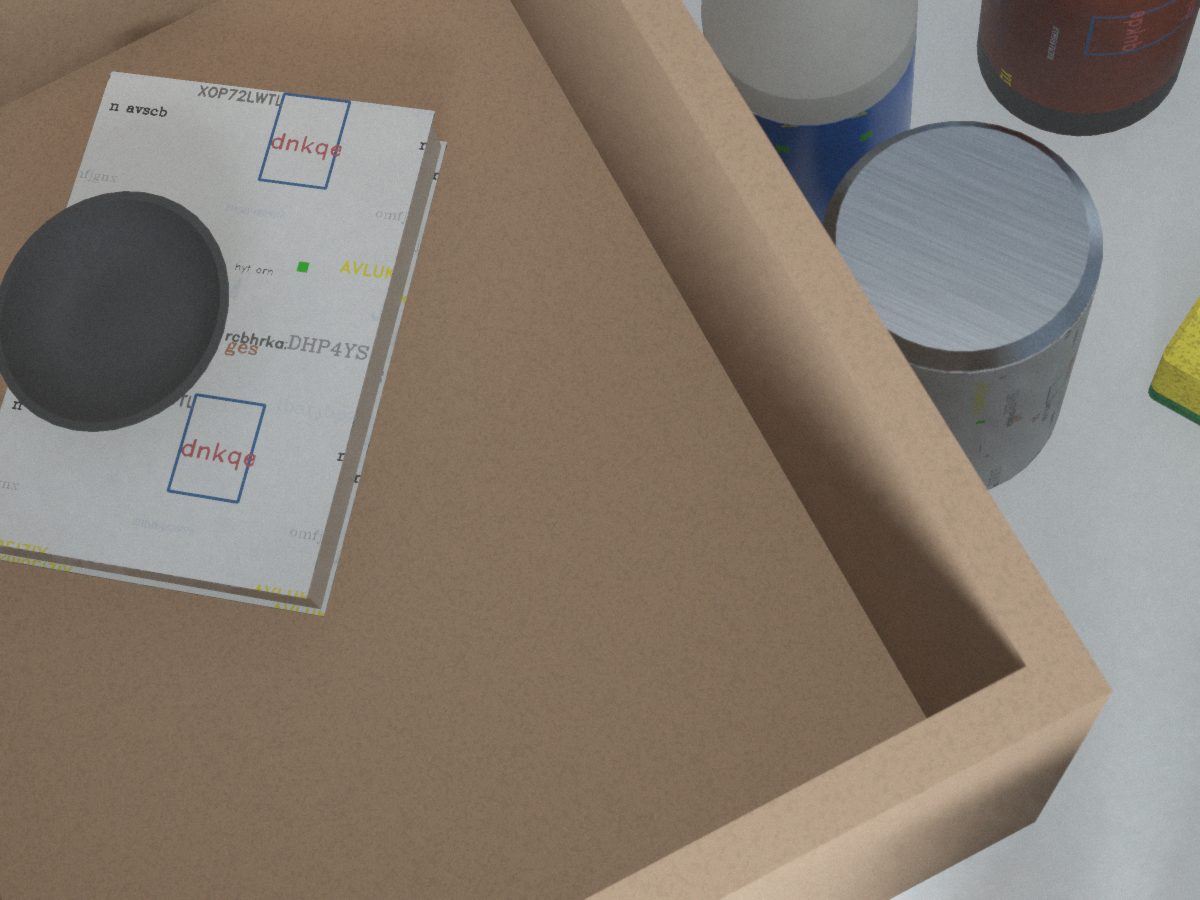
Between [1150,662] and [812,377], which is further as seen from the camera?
[1150,662]

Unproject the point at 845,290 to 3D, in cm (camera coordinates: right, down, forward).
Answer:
(5.6, -3.6, 43.3)

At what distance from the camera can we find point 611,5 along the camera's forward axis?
483 millimetres

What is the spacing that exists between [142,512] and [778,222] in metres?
0.251

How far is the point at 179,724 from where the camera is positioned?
59.1 cm

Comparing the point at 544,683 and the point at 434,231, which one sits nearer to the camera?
the point at 544,683

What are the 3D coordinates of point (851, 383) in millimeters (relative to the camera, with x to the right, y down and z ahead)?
(57, -15, 427)

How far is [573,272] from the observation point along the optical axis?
628 millimetres

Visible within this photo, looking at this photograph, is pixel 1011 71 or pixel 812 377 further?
pixel 1011 71

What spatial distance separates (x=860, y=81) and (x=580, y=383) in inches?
5.63

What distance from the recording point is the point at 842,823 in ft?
1.284

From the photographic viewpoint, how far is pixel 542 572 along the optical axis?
594mm

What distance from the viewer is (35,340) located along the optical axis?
1.999 feet

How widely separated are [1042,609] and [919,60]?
29.4 cm

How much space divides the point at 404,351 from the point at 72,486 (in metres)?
0.115

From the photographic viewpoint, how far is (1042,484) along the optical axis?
23.12 inches

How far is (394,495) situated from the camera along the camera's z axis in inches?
23.96
